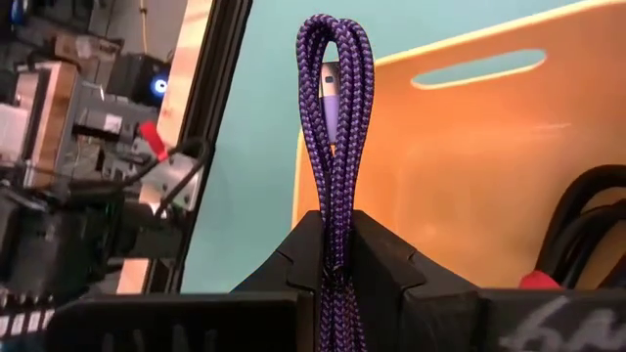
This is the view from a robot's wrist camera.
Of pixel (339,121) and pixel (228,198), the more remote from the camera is pixel (228,198).
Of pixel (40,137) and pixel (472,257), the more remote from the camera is pixel (40,137).
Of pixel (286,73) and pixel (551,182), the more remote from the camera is pixel (286,73).
